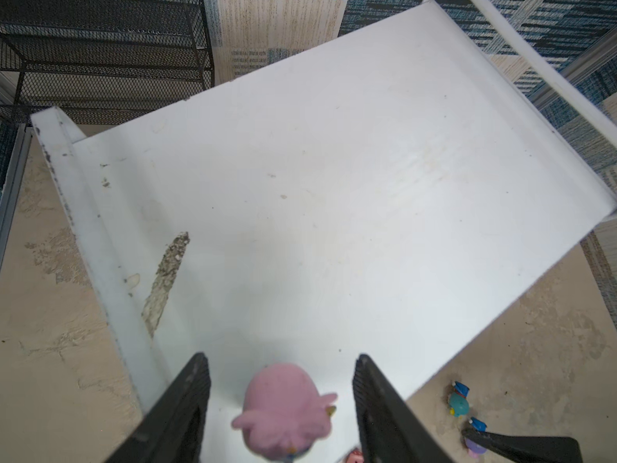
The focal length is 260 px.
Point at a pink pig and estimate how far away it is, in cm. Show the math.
Pixel: (282, 421)
Opposite edges: (247, 390), (319, 438)
Span in pixels = √((319 − 247)² + (438 − 390)²) = 87 px
True span ≈ 2.7 cm
Depth = focal length × true span ÷ span in pixels = 260 × 2.7 ÷ 87 = 8.1 cm
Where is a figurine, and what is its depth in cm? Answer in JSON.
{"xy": [457, 400], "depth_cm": 41.9}
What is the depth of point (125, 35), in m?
0.444
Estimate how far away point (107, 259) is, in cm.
10.8
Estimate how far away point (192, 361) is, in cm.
8.2
